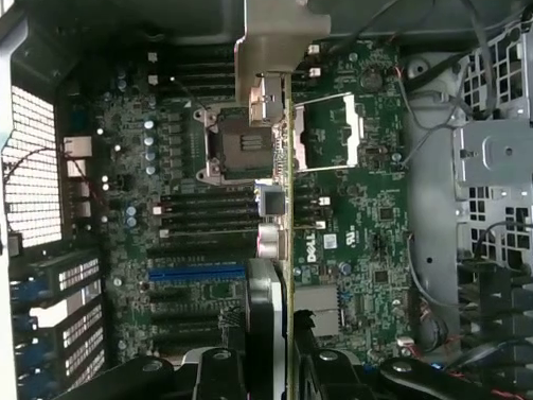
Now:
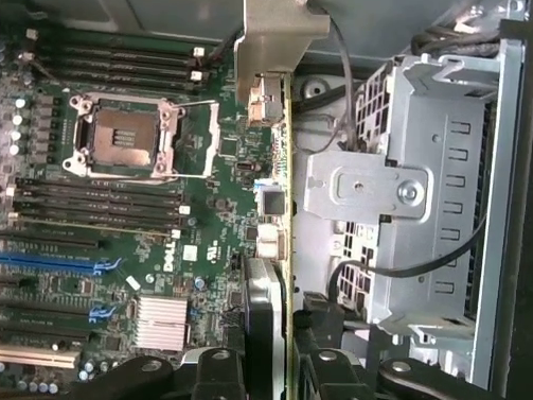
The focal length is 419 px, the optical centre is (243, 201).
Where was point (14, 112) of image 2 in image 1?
[142, 135]
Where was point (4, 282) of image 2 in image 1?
[159, 298]
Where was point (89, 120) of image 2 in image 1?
[215, 130]
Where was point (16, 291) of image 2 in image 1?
[171, 304]
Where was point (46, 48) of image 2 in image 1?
[164, 68]
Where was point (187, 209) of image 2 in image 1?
[327, 200]
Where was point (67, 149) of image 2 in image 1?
[198, 161]
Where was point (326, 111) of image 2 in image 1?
[433, 88]
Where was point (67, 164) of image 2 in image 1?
[200, 176]
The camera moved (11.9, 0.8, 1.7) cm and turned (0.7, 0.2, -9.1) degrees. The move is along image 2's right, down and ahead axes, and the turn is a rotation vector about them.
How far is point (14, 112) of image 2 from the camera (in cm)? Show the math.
In image 1: (142, 135)
Lens distortion: small
Corrected for the turn = (142, 135) rotated by (-0.7, -0.2, 9.1) degrees = (152, 125)
Disparity in x = 152 - 14 = 138 px
Pixels from centre = 152 - 243 = -91 px
Depth = (focal length * move right - pixels from centre * move ahead) / disparity = (419 * 11.9 - (-91) * 1.7) / 138 = (4986.1 - (-154.7)) / 138 = 5140.8 / 138 = 37.3 cm
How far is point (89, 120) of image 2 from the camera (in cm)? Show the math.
In image 1: (215, 130)
Lens distortion: small
Corrected for the turn = (215, 130) rotated by (-0.7, -0.2, 9.1) degrees = (225, 132)
Disparity in x = 225 - 89 = 136 px
Pixels from centre = 225 - 243 = -18 px
Depth = (focal length * move right - pixels from centre * move ahead) / disparity = (419 * 11.9 - (-18) * 1.7) / 136 = (4986.1 - (-30.6)) / 136 = 5016.7 / 136 = 36.9 cm
